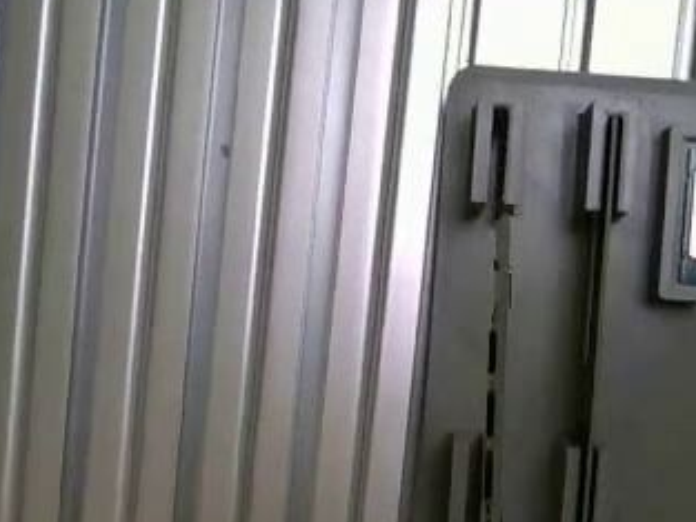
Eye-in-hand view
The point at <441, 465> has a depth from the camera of 11.6 inches.
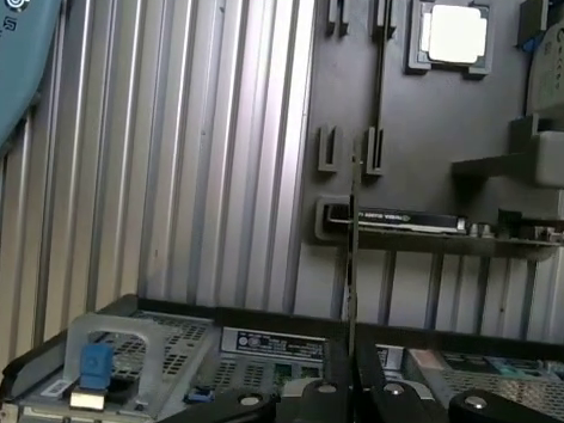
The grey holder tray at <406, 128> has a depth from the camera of 14.5 inches.
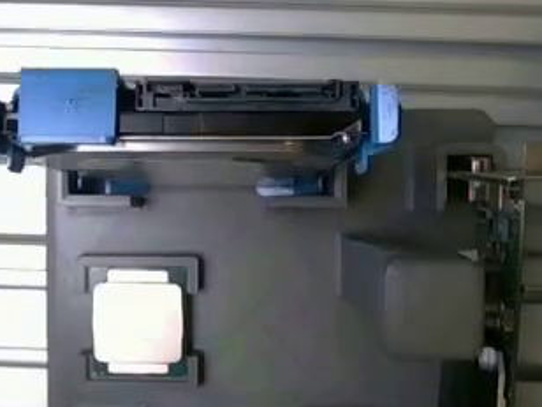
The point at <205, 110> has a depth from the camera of 7.4 inches.
